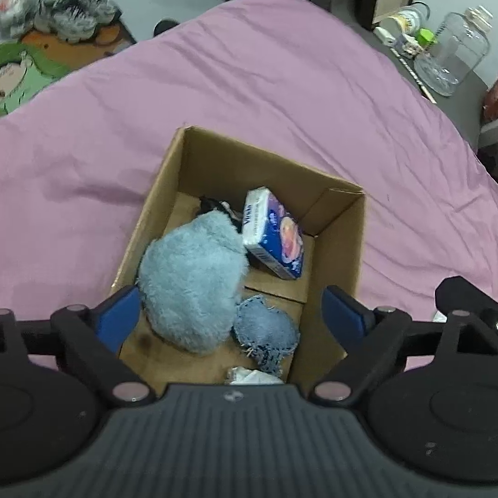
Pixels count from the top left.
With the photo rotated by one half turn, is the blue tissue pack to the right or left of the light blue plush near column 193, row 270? Left
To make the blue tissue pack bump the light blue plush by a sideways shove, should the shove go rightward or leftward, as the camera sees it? Leftward
